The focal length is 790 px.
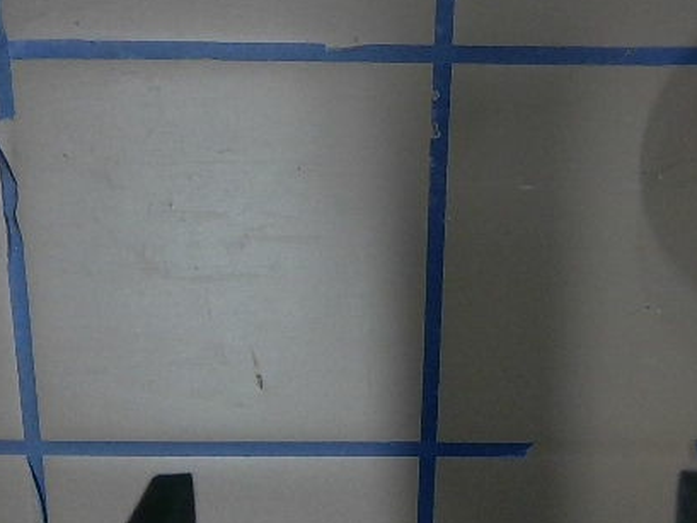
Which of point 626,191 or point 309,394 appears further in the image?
point 309,394

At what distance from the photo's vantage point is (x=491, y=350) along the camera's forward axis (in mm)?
473

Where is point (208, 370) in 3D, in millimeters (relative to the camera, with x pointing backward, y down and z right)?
(-477, 64, -83)

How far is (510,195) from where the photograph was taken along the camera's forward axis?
0.445 m

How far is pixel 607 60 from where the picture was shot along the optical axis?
0.423 m

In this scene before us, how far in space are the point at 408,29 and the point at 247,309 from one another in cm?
18.4

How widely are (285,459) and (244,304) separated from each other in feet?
0.337

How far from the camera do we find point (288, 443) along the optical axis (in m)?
0.491

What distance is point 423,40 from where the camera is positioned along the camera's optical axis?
1.379 ft

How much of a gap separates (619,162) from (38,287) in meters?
0.340

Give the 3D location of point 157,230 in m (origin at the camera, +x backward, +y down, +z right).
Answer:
(-0.452, -0.018, -0.108)

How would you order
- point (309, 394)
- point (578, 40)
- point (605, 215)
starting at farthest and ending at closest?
point (309, 394)
point (605, 215)
point (578, 40)

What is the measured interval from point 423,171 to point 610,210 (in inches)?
4.34

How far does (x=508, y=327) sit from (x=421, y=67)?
16.1 centimetres

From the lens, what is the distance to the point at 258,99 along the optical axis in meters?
0.430

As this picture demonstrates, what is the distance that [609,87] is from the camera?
0.428m

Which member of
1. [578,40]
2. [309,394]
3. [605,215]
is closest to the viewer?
[578,40]

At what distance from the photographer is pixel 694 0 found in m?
0.414

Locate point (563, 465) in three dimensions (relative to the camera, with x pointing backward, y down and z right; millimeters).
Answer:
(-495, 126, 133)

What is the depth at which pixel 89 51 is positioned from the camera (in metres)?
0.423

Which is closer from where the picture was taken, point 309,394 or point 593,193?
point 593,193

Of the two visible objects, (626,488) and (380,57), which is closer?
(380,57)

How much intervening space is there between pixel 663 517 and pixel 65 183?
41.6 centimetres
